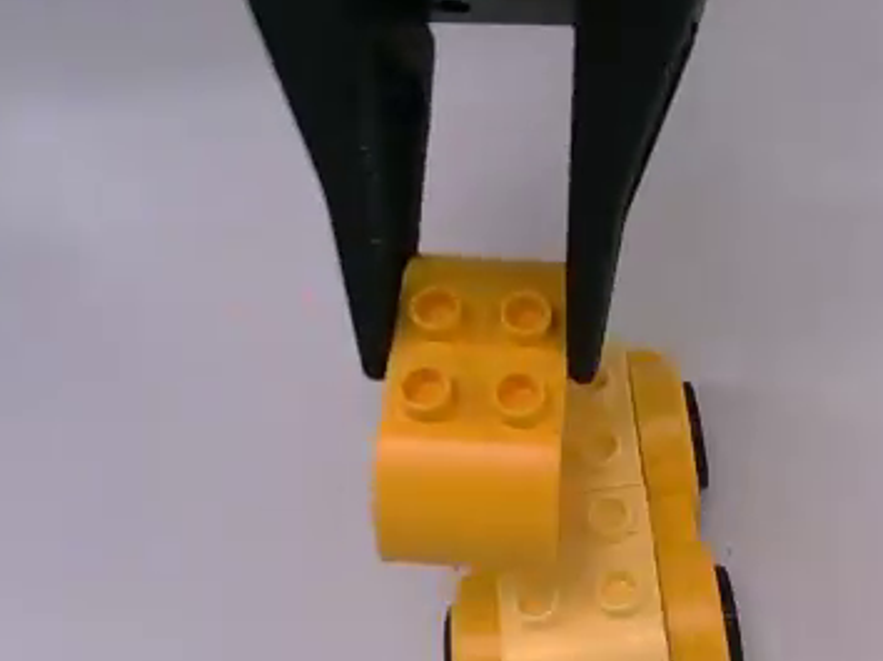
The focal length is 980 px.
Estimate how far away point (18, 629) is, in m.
0.25
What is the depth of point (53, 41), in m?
0.37
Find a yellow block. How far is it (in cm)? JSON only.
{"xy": [472, 410], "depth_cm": 16.7}
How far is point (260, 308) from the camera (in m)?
0.29
